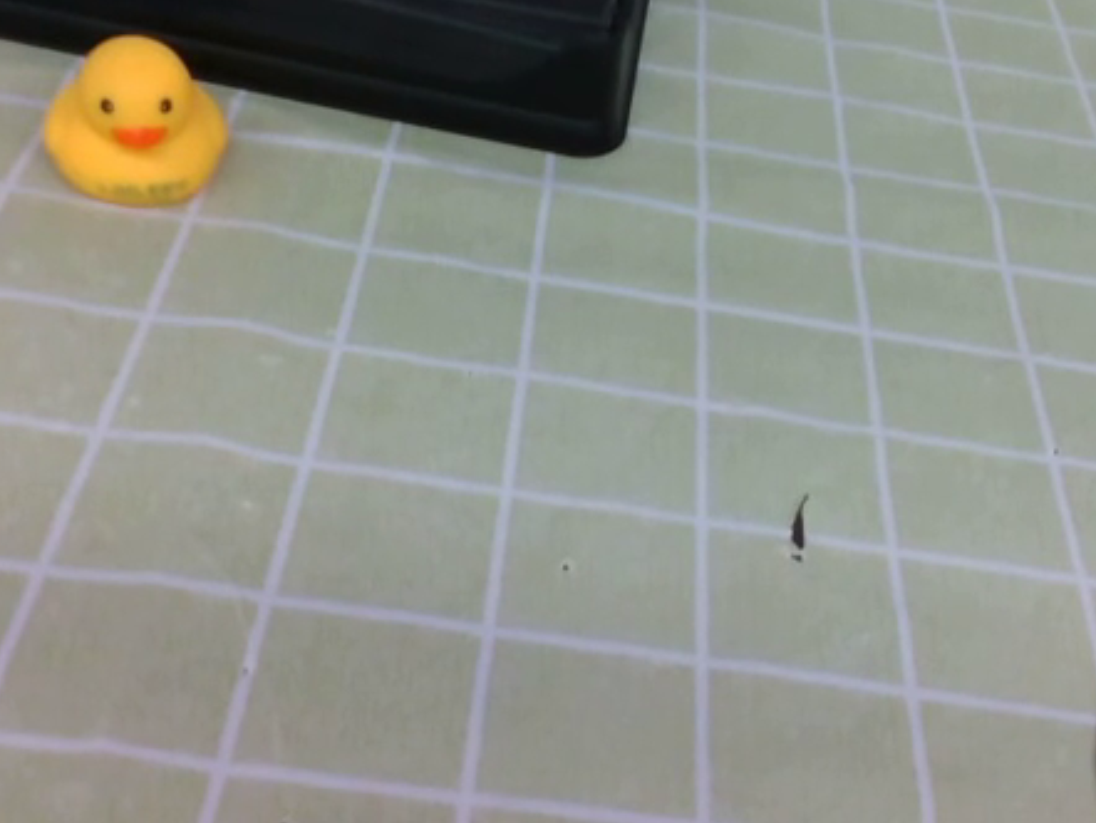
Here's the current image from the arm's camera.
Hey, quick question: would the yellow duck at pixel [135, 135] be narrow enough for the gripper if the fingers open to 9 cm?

yes

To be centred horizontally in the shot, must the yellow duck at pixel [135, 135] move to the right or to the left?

right

